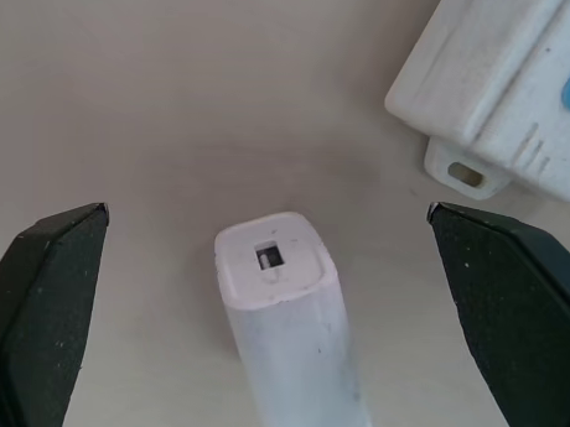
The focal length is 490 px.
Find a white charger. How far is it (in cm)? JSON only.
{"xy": [295, 337], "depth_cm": 10.2}
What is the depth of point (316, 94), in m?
0.117
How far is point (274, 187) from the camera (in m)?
0.127
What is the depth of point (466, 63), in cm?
10.0
